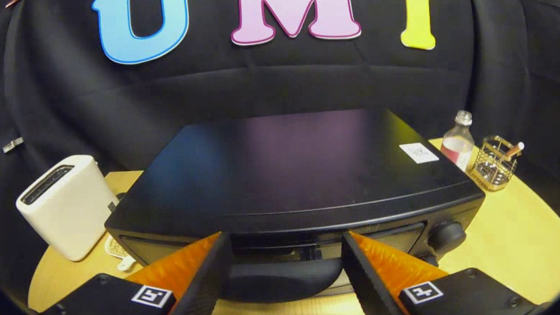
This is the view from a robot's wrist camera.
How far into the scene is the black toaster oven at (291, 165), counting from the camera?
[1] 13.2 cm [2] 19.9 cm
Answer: 2
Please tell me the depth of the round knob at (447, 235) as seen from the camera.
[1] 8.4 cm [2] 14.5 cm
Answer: 2
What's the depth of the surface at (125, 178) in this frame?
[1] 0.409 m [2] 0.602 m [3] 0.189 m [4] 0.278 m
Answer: 2
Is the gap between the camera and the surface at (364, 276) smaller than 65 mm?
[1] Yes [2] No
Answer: 2
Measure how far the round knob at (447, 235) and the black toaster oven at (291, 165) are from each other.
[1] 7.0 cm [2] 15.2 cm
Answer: 2
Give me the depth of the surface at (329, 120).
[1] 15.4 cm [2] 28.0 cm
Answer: 2
